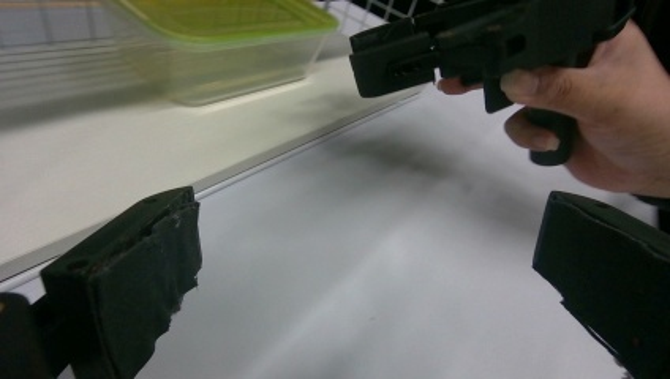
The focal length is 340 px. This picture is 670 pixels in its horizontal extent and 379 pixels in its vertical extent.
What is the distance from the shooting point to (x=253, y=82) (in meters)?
0.246

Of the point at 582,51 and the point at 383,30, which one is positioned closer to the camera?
the point at 582,51

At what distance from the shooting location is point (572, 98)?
0.167m

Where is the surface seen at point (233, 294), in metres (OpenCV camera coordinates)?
(-0.046, 0.048, 0.155)

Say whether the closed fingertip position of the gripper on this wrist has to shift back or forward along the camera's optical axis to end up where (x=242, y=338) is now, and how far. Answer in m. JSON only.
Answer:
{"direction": "forward", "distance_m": 0.030}

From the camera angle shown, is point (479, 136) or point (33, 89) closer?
point (33, 89)

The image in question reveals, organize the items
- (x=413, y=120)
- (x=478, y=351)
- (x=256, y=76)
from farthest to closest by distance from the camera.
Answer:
(x=413, y=120) > (x=256, y=76) > (x=478, y=351)

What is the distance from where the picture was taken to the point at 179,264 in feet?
0.249

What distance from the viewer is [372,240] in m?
0.204

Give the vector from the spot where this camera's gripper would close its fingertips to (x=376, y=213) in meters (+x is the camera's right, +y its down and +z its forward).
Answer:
(0.017, 0.008, 0.108)

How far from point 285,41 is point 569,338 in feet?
0.836

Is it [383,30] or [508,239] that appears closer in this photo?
[383,30]

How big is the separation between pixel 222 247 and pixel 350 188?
0.095m

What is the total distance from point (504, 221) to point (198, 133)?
0.733 feet

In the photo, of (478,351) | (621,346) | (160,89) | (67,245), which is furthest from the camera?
(160,89)

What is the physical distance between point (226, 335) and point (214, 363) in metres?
0.012

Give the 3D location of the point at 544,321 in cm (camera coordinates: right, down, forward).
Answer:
(12.1, 7.6, 19.8)

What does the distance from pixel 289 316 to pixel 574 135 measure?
197mm

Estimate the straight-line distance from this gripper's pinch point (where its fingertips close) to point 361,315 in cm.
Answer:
7.6

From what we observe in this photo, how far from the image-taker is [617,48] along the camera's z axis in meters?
0.166

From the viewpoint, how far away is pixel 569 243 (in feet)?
0.257

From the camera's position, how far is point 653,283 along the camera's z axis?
6.1cm

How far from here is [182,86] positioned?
0.685 ft

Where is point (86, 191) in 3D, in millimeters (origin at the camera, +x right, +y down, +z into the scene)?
(-113, 1, 154)

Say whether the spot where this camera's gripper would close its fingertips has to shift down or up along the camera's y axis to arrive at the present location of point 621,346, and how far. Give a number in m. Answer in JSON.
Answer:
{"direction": "down", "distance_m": 0.023}

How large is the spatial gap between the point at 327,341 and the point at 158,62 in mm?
183

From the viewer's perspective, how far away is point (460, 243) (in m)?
0.224
